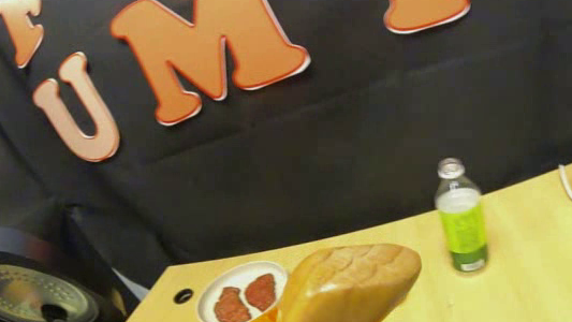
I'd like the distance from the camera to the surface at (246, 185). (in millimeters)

773mm

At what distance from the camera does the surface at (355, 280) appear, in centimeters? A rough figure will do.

8cm

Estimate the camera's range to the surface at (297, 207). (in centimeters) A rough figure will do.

76cm

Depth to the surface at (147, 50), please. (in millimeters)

667mm

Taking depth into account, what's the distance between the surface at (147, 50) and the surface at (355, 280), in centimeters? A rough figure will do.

73cm

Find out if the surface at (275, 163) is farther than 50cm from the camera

yes

